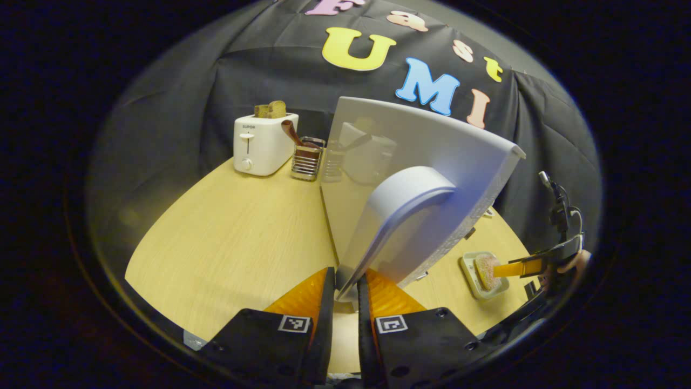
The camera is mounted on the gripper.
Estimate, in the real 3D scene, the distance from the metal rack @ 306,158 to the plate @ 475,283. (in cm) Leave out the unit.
54.5
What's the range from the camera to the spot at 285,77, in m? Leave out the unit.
0.557
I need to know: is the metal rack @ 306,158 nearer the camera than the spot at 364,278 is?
nope
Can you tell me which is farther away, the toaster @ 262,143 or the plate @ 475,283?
toaster
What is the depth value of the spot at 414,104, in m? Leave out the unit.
0.746
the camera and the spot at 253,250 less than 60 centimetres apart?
yep
